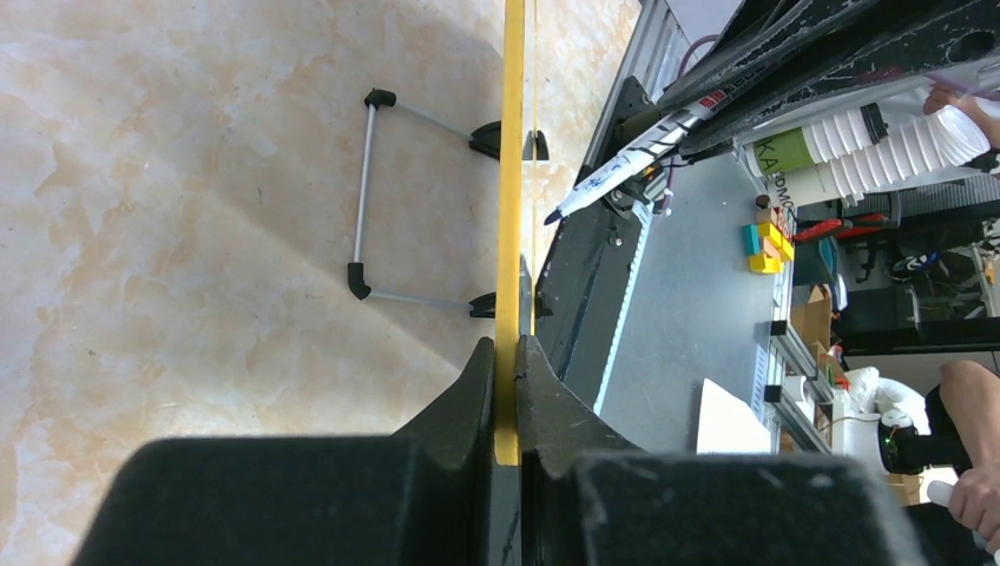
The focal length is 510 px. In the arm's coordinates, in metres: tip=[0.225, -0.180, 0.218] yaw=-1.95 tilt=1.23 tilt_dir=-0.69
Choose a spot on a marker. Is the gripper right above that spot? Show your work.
Marker: pixel (660, 138)
Where the gripper would land: (274, 379)
Error right in the picture: about 0.045 m
Error up in the picture: about 0.074 m
Picture right, in the arm's axes = (cos(yaw), sin(yaw)) = (cos(-1.95), sin(-1.95)) = (-0.370, -0.929)
Picture up, in the arm's axes = (-sin(yaw), cos(yaw)) = (0.929, -0.370)
Move = error right * picture right + error up * picture up = 0.045 * (-0.370, -0.929) + 0.074 * (0.929, -0.370) = (0.052, -0.069) m
Target = tip + move = (0.225, -0.180) + (0.052, -0.069) = (0.277, -0.249) m
Length of the move = sqrt(0.052^2 + (-0.069)^2) = 0.086 m
Lined up (within 0.02 m)? 0.086 >= 0.02, so no
